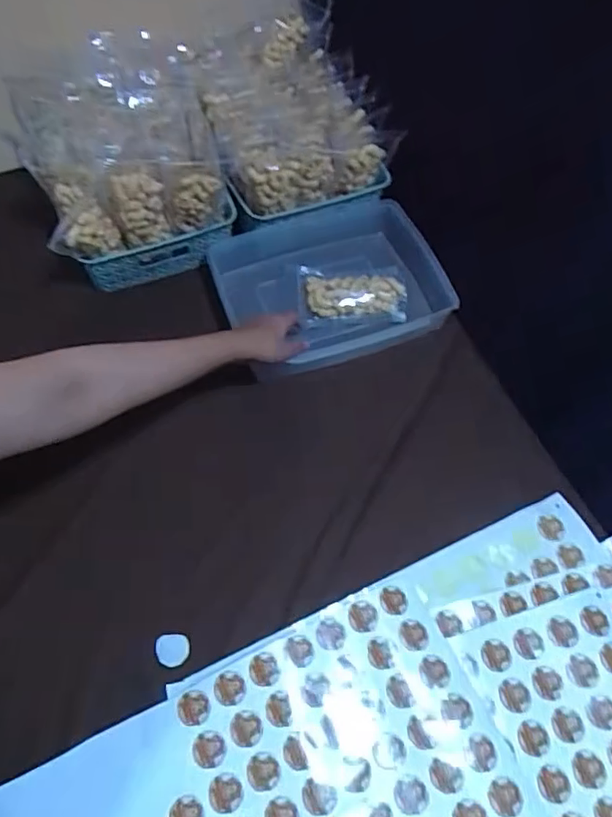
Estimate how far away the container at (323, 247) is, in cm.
77.9
